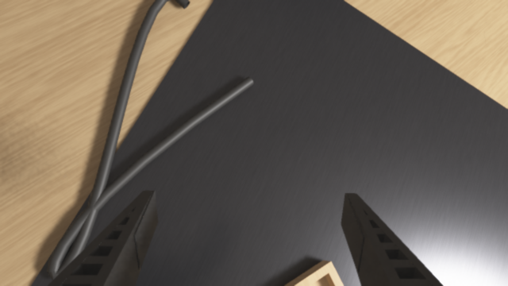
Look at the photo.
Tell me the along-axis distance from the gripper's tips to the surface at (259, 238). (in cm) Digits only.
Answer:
7.6
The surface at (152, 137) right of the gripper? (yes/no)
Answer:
no
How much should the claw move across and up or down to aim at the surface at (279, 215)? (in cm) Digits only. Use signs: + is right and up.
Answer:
1.9, -6.7
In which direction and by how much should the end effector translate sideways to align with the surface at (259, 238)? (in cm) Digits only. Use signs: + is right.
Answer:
0.6
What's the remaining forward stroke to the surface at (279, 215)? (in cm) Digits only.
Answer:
8.9
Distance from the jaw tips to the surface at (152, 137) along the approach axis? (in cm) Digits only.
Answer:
10.0
